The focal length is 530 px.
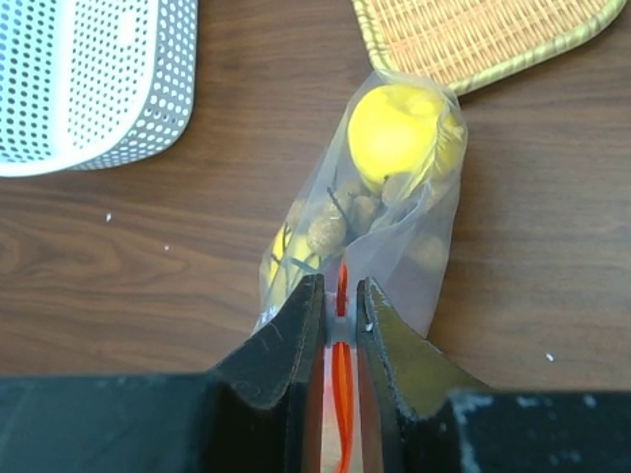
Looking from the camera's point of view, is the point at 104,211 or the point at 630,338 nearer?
the point at 630,338

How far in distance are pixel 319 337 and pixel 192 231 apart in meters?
0.43

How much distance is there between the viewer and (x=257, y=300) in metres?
0.47

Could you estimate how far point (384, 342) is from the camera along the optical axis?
0.311 feet

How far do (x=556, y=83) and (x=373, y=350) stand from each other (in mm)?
351

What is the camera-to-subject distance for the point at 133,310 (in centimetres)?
53.0

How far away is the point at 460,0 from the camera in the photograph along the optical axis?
0.41 m

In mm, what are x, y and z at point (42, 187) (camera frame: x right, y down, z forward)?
(-310, -56, 618)

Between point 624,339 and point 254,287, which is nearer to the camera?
point 624,339

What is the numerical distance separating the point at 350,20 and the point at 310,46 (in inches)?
1.69

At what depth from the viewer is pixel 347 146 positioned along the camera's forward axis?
34.7 cm

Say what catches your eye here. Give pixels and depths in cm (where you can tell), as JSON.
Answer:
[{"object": "brown wooden table", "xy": [578, 229], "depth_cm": 35.6}, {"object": "clear crinkly plastic zip-top bag", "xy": [406, 215]}, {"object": "orange-red zipper strip", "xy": [339, 364]}]

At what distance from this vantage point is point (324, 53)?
468 mm

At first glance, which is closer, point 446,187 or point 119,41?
point 446,187

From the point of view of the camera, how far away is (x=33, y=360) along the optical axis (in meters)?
0.58

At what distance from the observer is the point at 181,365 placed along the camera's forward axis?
0.49 meters

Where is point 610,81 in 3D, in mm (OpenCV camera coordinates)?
(207, -109, 358)

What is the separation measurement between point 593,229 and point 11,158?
1.747 ft
